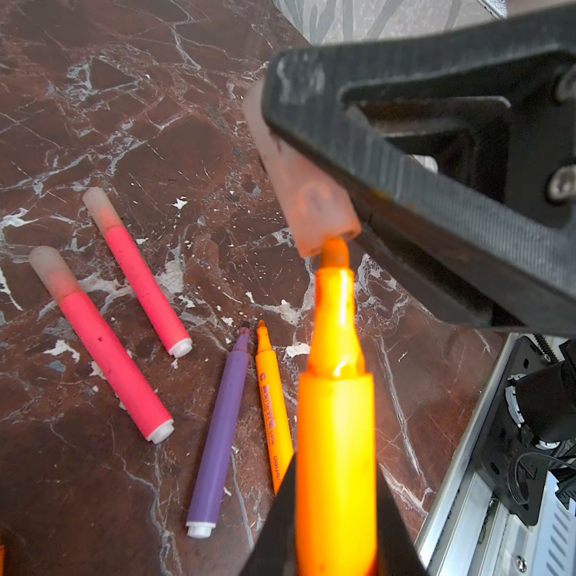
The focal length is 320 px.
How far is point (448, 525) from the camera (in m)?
0.250
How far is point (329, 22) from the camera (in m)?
0.628
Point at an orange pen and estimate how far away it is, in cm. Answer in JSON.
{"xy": [336, 421], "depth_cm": 5.6}
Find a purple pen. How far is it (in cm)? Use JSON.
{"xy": [214, 461], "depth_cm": 18.7}
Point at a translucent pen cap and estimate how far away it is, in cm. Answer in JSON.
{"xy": [96, 198], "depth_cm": 23.4}
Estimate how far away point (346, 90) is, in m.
0.065
